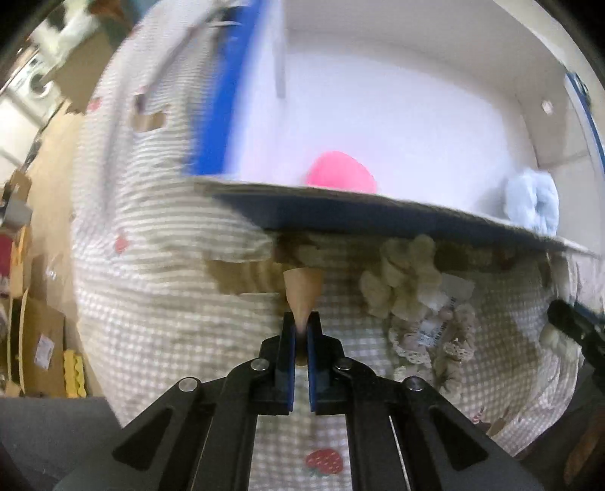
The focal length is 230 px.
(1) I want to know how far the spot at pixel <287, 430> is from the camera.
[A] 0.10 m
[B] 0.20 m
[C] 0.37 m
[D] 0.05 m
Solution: [A] 0.10 m
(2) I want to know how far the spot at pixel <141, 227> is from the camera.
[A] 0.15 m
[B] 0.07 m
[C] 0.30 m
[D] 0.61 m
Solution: [A] 0.15 m
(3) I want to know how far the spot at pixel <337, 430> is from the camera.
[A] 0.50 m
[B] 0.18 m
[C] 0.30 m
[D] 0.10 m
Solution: [D] 0.10 m
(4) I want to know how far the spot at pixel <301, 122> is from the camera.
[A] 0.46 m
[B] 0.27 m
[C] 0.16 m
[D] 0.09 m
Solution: [C] 0.16 m
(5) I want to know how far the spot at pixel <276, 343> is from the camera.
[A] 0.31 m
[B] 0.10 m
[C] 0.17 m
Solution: [B] 0.10 m
